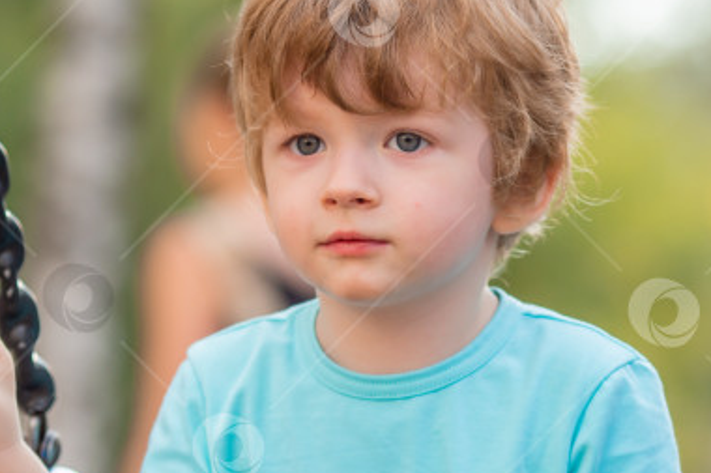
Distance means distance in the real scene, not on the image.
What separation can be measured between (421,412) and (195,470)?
24cm

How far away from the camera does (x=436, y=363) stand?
165 cm

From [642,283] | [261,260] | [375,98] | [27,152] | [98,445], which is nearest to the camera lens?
[375,98]

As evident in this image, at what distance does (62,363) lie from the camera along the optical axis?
186 inches

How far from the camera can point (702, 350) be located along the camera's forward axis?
16.5 metres

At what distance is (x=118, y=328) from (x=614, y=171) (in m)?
4.52

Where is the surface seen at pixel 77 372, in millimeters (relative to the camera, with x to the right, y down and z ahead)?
(-788, 387, 4714)

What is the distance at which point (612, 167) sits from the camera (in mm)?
13463

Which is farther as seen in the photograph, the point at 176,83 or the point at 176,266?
the point at 176,83

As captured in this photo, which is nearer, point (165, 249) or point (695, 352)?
point (165, 249)

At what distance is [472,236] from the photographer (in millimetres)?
1570

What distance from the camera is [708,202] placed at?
14.7 meters

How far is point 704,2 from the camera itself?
1603 cm

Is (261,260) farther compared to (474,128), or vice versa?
(261,260)

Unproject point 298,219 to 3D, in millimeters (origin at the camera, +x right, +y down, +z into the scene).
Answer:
(-52, -15, 1523)

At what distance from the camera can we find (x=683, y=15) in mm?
16157

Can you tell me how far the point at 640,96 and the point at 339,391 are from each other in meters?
14.1

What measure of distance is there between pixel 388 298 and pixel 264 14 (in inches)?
12.4

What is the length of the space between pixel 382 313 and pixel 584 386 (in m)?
0.21

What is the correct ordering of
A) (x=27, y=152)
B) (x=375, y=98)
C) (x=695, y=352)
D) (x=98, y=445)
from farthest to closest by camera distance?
(x=695, y=352) → (x=27, y=152) → (x=98, y=445) → (x=375, y=98)

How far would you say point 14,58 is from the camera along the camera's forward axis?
10627 millimetres

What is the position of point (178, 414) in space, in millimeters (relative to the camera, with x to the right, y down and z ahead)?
(-184, 184, 1724)

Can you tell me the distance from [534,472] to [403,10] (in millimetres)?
451
